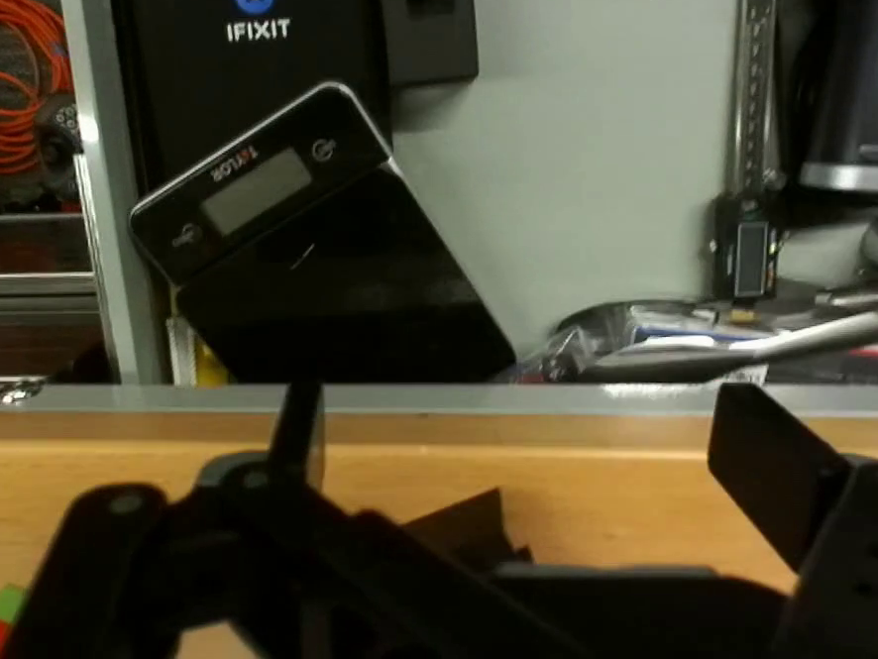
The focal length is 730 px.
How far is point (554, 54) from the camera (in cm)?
39.9
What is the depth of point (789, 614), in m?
0.078
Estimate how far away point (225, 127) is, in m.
0.395
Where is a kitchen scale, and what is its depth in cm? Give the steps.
Position in the image: (294, 244)
Endpoints: (214, 351), (426, 217)
Span in the image = √((426 - 214)² + (351 - 217)²) = 251 px
Actual span ≈ 14.3 cm
Distance = focal length × actual span / span in the image = 730 × 14.3 / 251 = 41.6 cm
